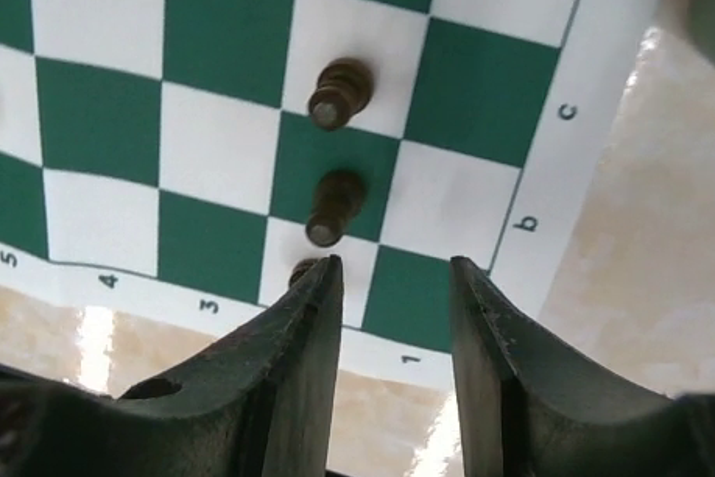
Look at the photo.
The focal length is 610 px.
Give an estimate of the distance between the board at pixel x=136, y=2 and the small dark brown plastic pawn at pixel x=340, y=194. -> Around 79 mm
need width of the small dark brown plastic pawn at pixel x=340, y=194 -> Around 13 mm
